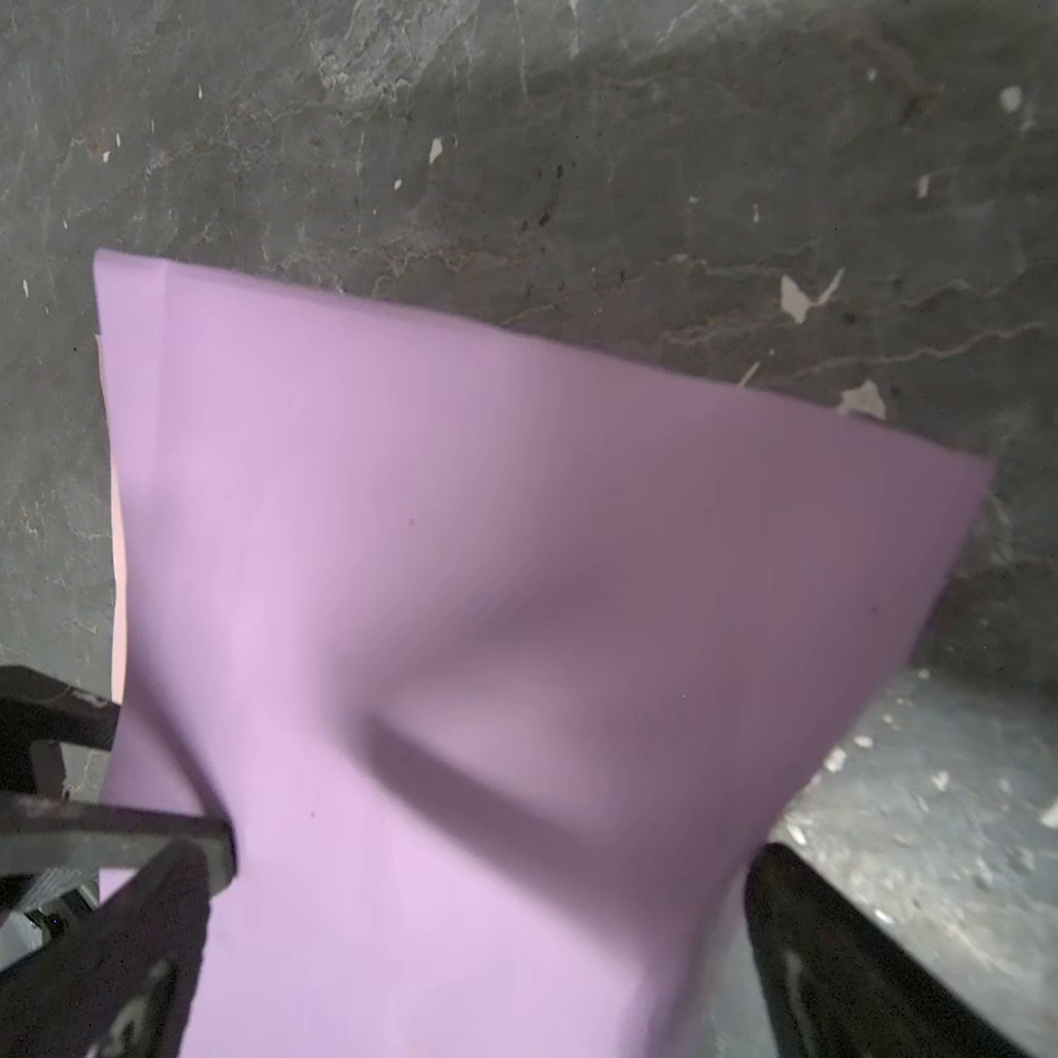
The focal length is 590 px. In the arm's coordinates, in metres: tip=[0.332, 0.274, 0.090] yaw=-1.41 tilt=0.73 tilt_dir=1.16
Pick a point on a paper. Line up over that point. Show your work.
Paper: at (456, 681)
Spot straight below the gripper: (479, 865)
Offset right in the image ≈ -0.004 m
Offset up in the image ≈ 0.028 m
Image right, in the arm's axes = (cos(yaw), sin(yaw)) = (cos(-1.41), sin(-1.41)) = (0.160, -0.987)
Image up, in the arm's axes = (-sin(yaw), cos(yaw)) = (0.987, 0.160)
Move = offset right · image right + offset up · image up = -0.004 · (0.160, -0.987) + 0.028 · (0.987, 0.160) = (0.027, 0.008) m
New position = tip + move = (0.332, 0.274) + (0.027, 0.008) = (0.359, 0.282) m
Length of the move = √(0.027² + 0.008²) = 0.028 m
Lined up to begin with (within 0.02 m)? 0.028 ≥ 0.02, so no
